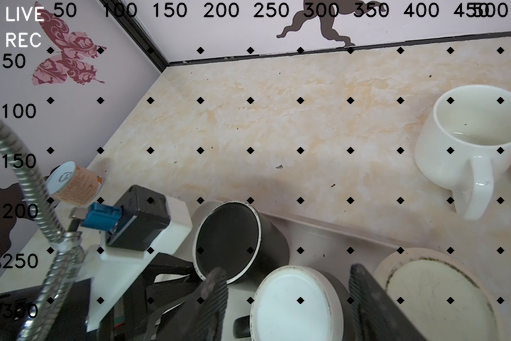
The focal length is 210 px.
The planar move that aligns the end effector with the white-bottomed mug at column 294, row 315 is 1 centimetre right and 9 centimetres down.
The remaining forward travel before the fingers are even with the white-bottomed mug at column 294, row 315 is 3 centimetres.
